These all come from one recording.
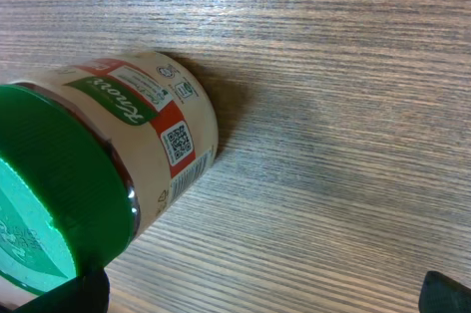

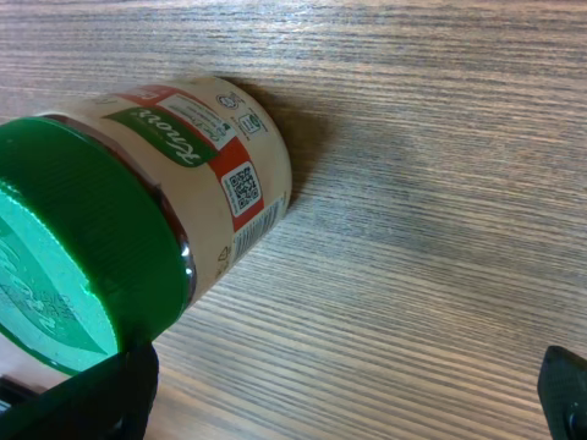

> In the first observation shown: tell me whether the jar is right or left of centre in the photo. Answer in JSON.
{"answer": "left"}
